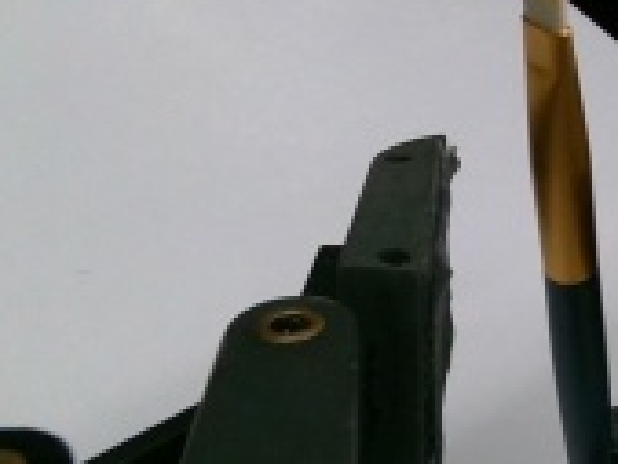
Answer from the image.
depth diff pixel (x=232, y=239) - the paintbrush near (x=561, y=188) = 21.6 centimetres
